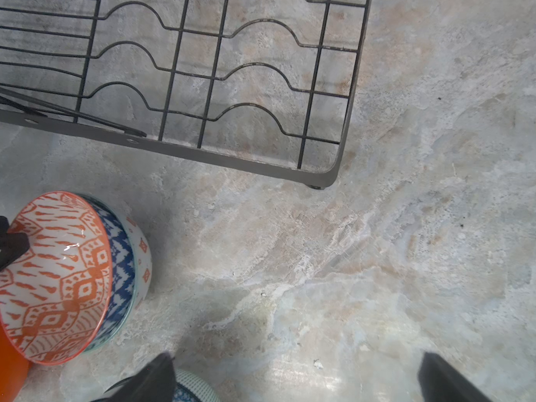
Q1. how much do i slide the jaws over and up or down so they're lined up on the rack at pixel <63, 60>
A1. Left by 0.257 metres; up by 0.106 metres

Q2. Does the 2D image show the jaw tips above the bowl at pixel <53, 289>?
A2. No

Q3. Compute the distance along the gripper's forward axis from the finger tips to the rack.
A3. Approximately 0.255 metres

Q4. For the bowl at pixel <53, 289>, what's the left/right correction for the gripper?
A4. Left by 0.221 metres

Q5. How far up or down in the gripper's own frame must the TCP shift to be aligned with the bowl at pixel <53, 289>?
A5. Down by 0.066 metres

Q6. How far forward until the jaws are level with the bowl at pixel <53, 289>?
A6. Approximately 0.115 metres

